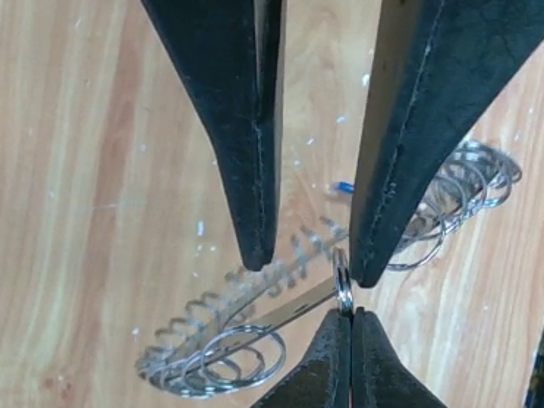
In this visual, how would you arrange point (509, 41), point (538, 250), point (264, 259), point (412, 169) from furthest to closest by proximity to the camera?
point (538, 250)
point (264, 259)
point (412, 169)
point (509, 41)

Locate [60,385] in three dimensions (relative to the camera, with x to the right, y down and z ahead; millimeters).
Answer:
(-121, 105, 378)

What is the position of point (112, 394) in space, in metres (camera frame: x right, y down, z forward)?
(-0.092, 0.111, 0.377)

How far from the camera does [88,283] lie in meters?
0.375

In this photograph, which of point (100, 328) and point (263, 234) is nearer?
point (263, 234)

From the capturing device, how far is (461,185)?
357mm

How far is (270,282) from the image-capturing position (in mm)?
369

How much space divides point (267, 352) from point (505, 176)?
6.84 inches

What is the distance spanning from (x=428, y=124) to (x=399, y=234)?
0.093 ft

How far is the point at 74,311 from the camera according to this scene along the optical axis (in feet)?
1.233

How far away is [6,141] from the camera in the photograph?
0.373 m

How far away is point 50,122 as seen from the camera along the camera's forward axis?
0.371 m

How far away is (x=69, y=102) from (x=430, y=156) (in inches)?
12.02

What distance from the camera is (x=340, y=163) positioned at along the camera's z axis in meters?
0.364

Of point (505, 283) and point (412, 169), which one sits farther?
point (505, 283)

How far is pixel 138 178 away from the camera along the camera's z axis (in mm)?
371

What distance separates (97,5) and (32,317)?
17.8 cm

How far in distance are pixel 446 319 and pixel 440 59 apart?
30.4cm

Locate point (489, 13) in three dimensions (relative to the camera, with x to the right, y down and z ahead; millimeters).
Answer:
(28, -24, 79)

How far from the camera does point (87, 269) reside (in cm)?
37.4

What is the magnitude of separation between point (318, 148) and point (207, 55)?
0.920 feet

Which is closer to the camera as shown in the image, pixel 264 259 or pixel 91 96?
pixel 264 259

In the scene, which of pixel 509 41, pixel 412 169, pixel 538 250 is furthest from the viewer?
pixel 538 250
